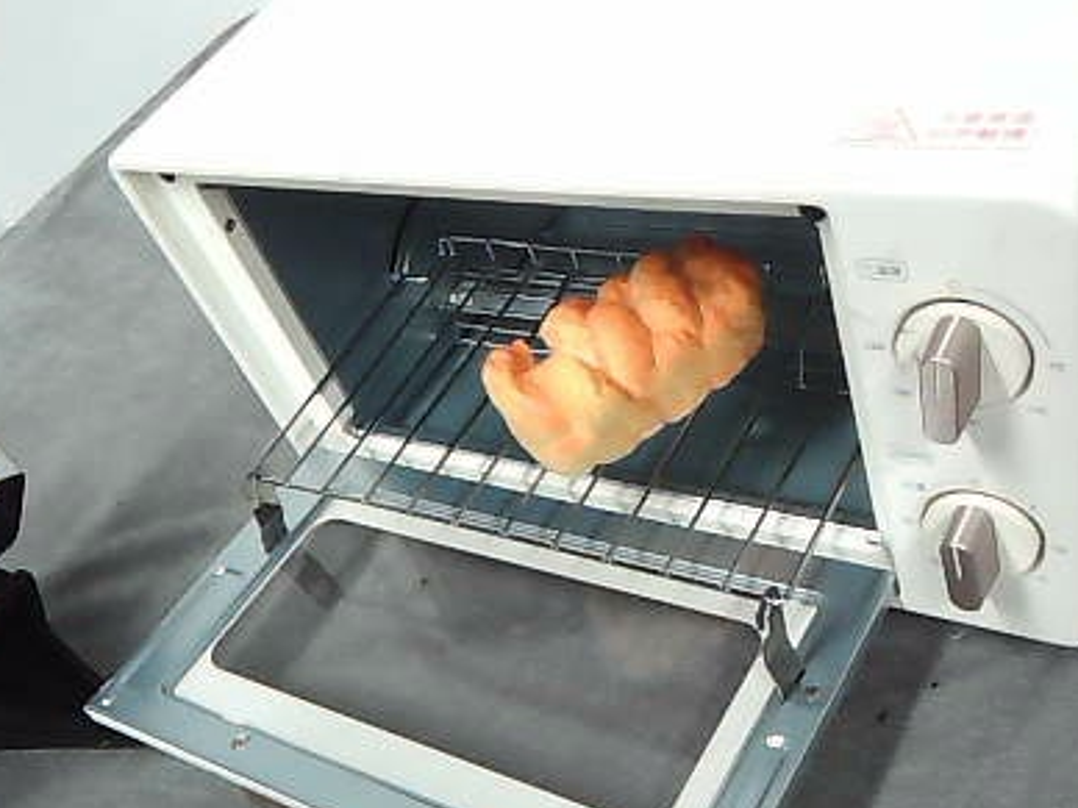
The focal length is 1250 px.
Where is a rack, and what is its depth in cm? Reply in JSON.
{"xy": [712, 509], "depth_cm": 47.5}
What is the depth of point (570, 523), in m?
0.518
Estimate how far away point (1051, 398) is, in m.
0.334
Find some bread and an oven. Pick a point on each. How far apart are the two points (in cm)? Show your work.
Bread: pixel (670, 329), depth ≈ 44.1 cm
Oven: pixel (545, 684), depth ≈ 51.0 cm
Gap across the image ≈ 13.9 cm
Depth gap = 51.0 − 44.1 = 6.9 cm
Total distance = √(gap across the image² + depth gap²) = √(13.9² + 6.9²) = 15.5 cm
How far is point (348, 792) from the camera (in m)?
0.458
